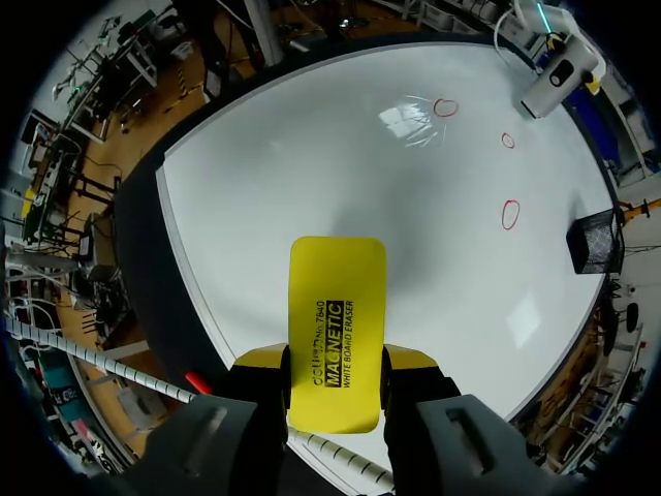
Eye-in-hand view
Find the distance between the spot at pixel (227,292) and the yellow eraser near (337,310). 6.0 inches
From the camera's point of view, is the spot at pixel (460,333) or the yellow eraser near (337,310) farther away? The spot at pixel (460,333)
What distance is the spot at pixel (402,250) from the camera at? 7.7 inches
depth of the spot at pixel (485,304) 7.3 inches
